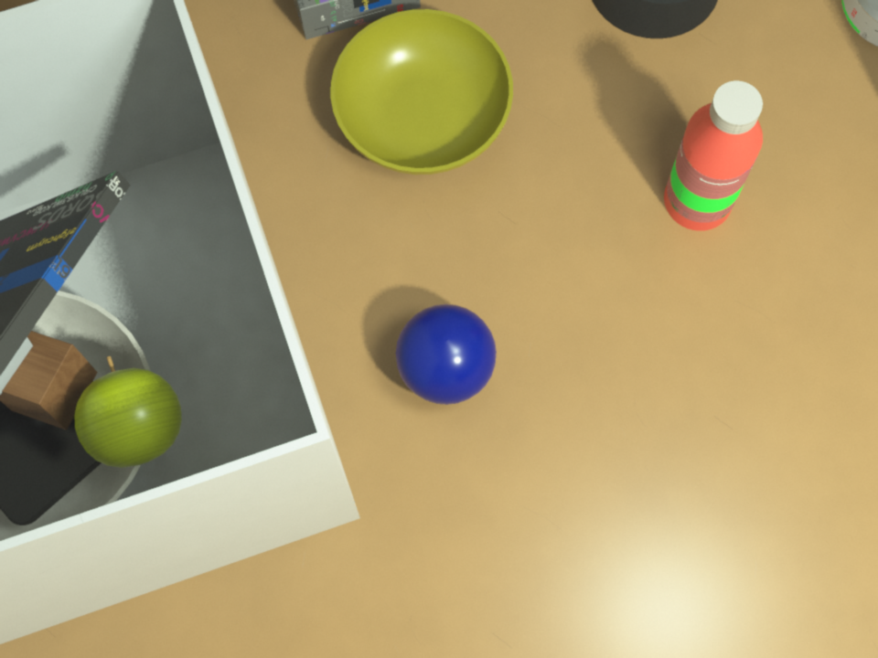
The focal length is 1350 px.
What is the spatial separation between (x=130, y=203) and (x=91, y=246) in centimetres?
4.1

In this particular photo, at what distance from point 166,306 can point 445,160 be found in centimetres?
22.2

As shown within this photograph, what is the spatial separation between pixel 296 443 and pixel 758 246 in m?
0.416

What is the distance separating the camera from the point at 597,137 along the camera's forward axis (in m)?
0.979

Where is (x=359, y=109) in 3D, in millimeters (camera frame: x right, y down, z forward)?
(-57, -160, 978)

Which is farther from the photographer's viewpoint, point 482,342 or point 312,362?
point 312,362

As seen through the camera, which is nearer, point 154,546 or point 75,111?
point 154,546

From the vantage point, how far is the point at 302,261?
0.952 metres

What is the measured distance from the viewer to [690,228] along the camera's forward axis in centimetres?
95.3

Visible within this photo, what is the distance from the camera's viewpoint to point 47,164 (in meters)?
0.925

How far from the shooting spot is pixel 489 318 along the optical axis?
936 mm

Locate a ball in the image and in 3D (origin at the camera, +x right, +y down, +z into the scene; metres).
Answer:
[445, 354], at (0.004, 0.016, 0.860)

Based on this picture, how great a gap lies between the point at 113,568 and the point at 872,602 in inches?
18.85

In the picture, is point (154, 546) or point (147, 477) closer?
point (154, 546)

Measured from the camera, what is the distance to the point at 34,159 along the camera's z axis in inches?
35.99

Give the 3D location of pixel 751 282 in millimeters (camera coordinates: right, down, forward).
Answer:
(218, -32, 942)

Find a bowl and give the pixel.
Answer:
(422, 91)

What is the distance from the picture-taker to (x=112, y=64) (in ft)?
2.765

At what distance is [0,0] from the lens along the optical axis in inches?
40.29
